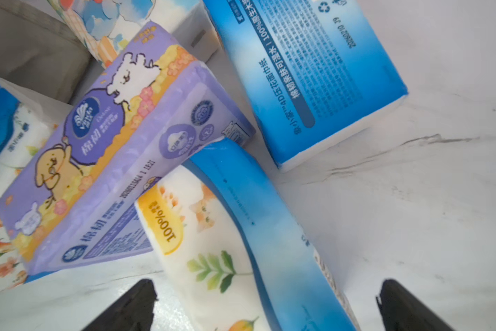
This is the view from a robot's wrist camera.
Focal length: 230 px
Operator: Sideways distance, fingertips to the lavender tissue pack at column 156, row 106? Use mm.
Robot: left 57
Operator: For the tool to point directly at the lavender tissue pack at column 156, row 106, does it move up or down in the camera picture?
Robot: up
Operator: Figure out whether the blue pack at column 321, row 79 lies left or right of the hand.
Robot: right
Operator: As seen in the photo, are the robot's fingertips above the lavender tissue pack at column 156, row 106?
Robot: no
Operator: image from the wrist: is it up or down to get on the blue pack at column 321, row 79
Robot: up
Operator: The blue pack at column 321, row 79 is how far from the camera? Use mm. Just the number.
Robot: 143
